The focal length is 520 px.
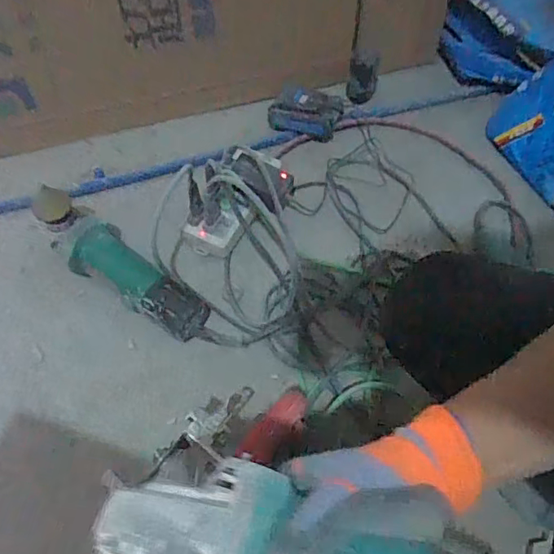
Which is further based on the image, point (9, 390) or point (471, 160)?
point (471, 160)

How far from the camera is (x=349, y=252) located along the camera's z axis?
73.4 centimetres

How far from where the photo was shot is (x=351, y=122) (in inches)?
33.25

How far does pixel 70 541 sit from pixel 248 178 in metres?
0.487

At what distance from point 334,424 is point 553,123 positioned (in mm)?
537

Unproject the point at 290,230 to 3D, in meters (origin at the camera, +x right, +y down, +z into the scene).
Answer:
(0.019, -0.065, 0.741)

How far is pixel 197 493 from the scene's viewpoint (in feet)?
0.871

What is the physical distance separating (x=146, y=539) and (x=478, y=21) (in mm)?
831

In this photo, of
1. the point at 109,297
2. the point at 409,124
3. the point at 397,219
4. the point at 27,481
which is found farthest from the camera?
the point at 409,124

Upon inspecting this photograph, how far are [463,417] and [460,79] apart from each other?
717 mm

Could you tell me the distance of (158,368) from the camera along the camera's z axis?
2.178 ft

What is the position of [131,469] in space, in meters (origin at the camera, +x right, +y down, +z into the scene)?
(-0.166, 0.220, 0.599)

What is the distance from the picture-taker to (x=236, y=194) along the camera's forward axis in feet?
2.342

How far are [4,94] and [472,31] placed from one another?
69.8 centimetres

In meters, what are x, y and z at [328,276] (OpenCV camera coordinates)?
(0.070, -0.001, 0.711)

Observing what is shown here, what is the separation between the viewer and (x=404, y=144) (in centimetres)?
84.5

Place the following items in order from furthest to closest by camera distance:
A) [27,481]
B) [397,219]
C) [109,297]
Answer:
[397,219], [109,297], [27,481]

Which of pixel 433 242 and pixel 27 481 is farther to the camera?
pixel 433 242

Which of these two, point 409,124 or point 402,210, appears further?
point 409,124

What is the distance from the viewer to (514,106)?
0.824 meters

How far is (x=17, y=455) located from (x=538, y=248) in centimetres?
71.2

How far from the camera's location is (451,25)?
0.874m

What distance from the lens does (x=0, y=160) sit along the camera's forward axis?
0.788 m
